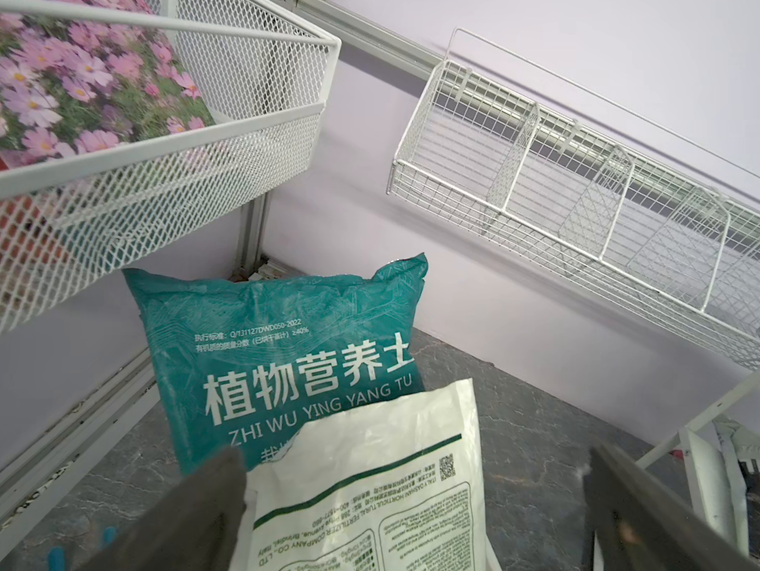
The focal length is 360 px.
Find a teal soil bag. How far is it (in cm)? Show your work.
Location: (268, 354)
Edges: (155, 371), (412, 358)
Apparent size = √((412 - 155)² + (371 - 358)²) = 257 px
Real size ≈ 17.5 cm
Depth = focal length · real size / apparent size = 360 · 17.5 / 257 = 24.5 cm
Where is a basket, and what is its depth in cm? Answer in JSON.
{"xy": [12, 237], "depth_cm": 11.4}
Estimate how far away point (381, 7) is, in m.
0.458
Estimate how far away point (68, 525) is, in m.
0.293
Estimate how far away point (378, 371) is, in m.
0.284
